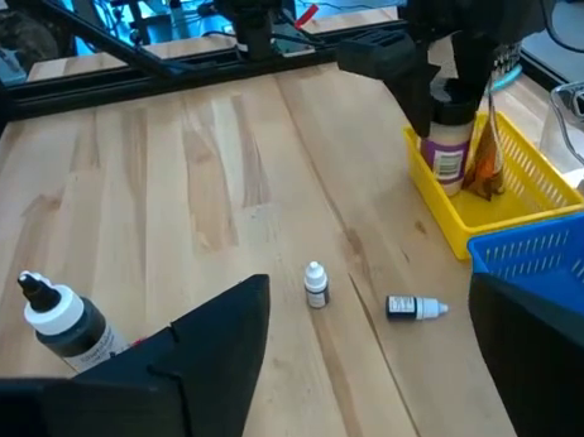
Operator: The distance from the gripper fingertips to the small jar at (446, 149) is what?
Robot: 29.2 cm
